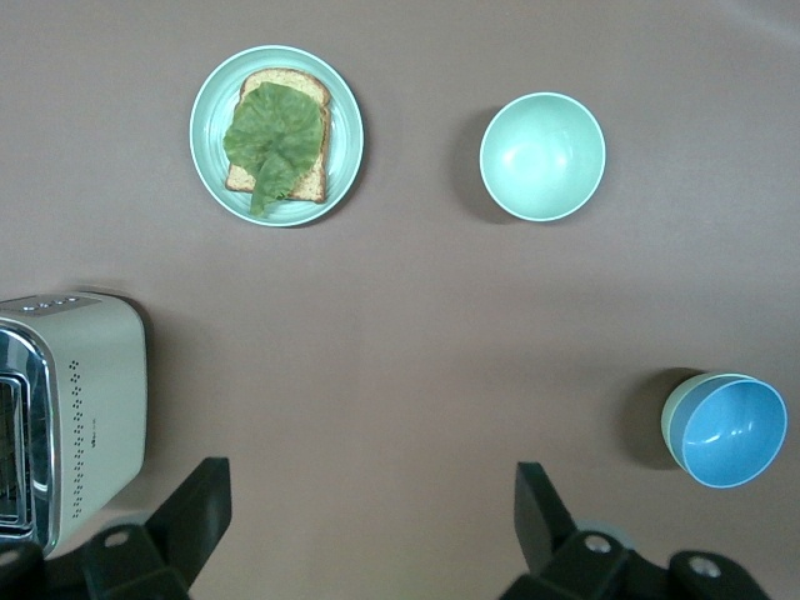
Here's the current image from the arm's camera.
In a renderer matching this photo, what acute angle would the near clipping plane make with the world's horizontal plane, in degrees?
8 deg
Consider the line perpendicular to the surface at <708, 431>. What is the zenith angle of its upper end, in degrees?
15 deg
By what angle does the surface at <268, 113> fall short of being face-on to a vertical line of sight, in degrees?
4 deg
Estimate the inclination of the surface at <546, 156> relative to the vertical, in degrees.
82 deg
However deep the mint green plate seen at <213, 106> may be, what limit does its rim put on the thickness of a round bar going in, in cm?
19.0 centimeters
